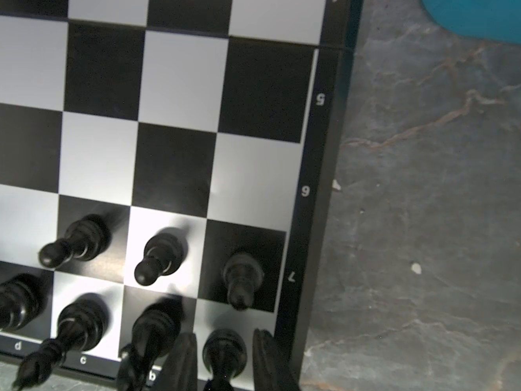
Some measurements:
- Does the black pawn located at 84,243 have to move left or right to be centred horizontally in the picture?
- right
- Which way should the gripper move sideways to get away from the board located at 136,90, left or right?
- right
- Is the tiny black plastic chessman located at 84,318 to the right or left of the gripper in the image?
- left
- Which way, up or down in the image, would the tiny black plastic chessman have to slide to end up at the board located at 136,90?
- up
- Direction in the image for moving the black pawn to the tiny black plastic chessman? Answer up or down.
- down
